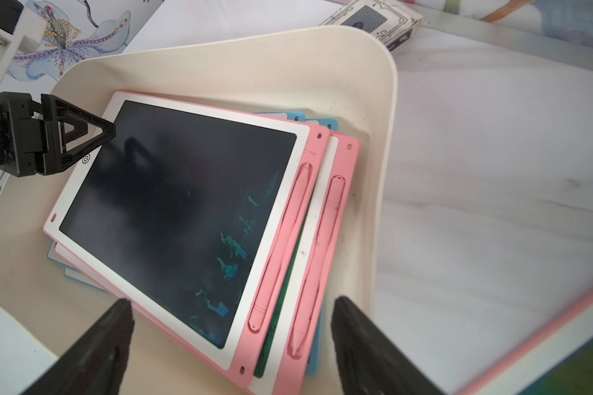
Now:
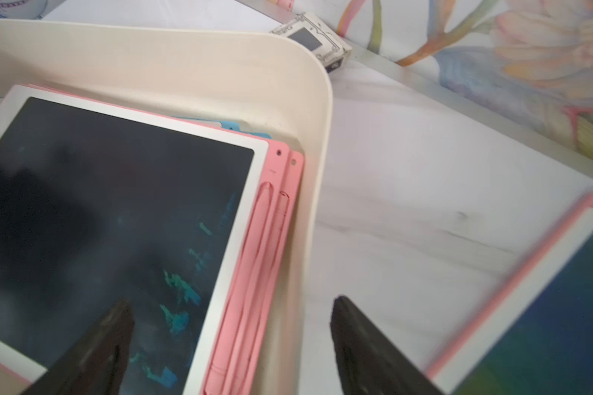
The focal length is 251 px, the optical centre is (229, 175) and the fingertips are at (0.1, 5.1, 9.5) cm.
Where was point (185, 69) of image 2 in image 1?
[250, 70]
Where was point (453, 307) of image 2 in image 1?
[559, 281]
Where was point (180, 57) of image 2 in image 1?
[246, 61]
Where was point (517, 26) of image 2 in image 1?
out of view
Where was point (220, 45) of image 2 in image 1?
[282, 45]
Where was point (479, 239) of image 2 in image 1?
[592, 208]
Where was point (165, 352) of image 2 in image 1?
[220, 291]
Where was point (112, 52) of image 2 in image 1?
[190, 67]
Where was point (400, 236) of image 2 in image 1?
[488, 209]
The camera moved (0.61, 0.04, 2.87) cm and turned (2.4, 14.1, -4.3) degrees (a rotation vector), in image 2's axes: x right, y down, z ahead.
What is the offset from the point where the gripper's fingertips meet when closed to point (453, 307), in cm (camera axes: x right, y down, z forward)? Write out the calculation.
Same point in image 1: (559, 281)
Lens distortion: small
With the camera's turn undone = (559, 281) rotated by (-2.4, -14.1, 4.3) degrees = (427, 286)
Parallax in x = 427 - 453 = -26 px
Pixels from centre = 427 - 229 = 198 px
Depth = (focal length * move right - pixels from centre * move ahead) / parallax = (251 * 0.61 - 198 * 2.87) / (-26) = (153.11 - 568.26) / (-26) = -415.15 / (-26) = 16.0 cm
Right of the camera ~ 14.3 cm
Down from the camera ~ 7.9 cm
From the fingertips = (right, down, depth) - fingertips = (14.3, 7.9, 16.0) - (0.1, 5.1, 9.5) = (14.2, 2.8, 6.5) cm
Would the fingertips close on that exact spot? no
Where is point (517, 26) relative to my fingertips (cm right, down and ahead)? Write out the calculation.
Same point in image 1: out of view, so can't triangulate
Depth by eye ~ 18.0 cm
Right of the camera ~ 20.7 cm
Down from the camera ~ -10.0 cm
From the fingertips = (right, down, depth) - fingertips = (20.7, -10.0, 18.0) - (0.1, 5.1, 9.5) = (20.6, -15.1, 8.5) cm
Would the fingertips close on that exact spot? no
